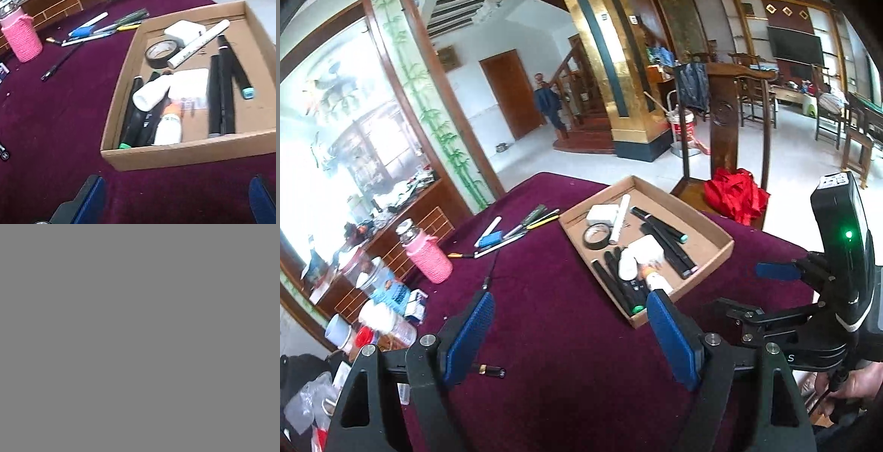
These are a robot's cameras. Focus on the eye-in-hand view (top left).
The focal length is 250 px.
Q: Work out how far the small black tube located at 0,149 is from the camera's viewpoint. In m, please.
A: Roughly 0.359 m from the viewpoint.
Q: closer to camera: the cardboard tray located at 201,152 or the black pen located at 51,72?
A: The cardboard tray, by the look of it.
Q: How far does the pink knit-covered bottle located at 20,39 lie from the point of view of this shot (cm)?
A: It's roughly 56.8 cm from the lens.
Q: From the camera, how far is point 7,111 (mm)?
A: Depth: 464 mm.
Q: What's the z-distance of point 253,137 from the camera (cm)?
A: Roughly 19.3 cm from the viewpoint.
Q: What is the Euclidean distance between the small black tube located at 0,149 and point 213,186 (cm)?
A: I'd say 33.3 cm.
